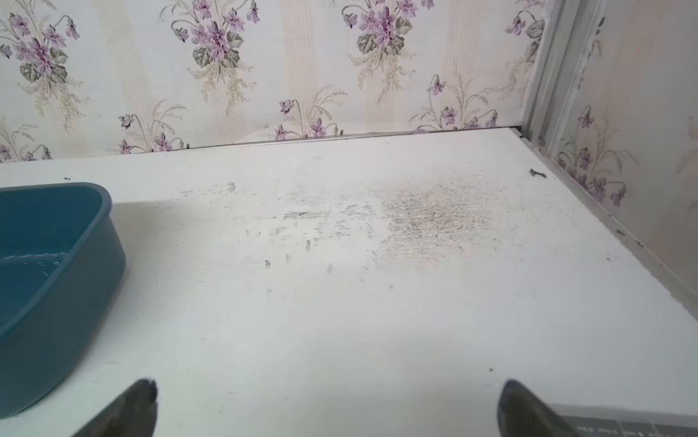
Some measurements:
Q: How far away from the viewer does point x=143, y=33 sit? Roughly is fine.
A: 41 centimetres
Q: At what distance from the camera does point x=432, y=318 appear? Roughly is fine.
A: 25 centimetres
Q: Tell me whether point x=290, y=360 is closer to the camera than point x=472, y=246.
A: yes
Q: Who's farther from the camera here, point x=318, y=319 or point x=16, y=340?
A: point x=318, y=319
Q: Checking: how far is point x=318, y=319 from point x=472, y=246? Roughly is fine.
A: 15 centimetres
